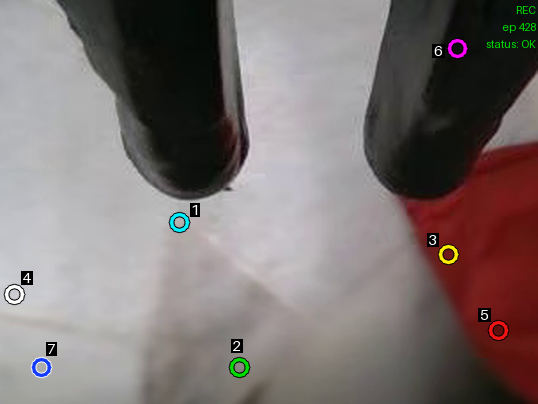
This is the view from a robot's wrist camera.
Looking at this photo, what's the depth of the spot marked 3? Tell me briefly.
61.2 centimetres, roughly.
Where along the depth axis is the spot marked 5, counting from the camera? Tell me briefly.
The depth is 52.0 centimetres.
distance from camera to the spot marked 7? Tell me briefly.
About 64.1 centimetres from the camera.
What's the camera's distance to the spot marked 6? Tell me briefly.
Close to 6.5 centimetres.
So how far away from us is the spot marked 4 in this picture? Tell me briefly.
It's 62.4 centimetres away.
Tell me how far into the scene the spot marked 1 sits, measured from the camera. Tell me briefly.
It's about 63.8 centimetres away.
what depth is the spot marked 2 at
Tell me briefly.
Maybe 67.8 centimetres.
